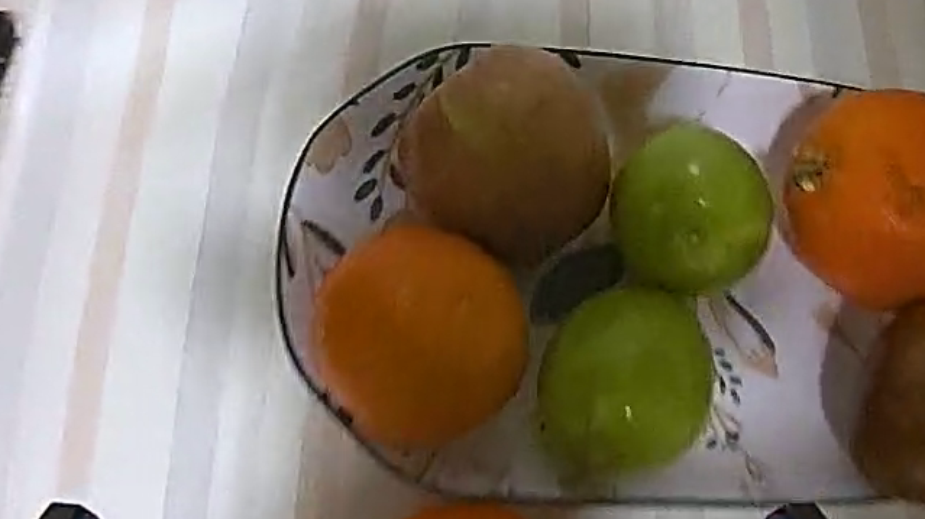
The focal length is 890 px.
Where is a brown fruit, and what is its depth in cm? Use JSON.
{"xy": [505, 161], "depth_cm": 25.4}
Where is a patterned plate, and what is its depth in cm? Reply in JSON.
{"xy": [786, 343], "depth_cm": 29.7}
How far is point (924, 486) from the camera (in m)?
0.238
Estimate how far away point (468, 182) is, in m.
0.258
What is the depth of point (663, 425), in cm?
24.2
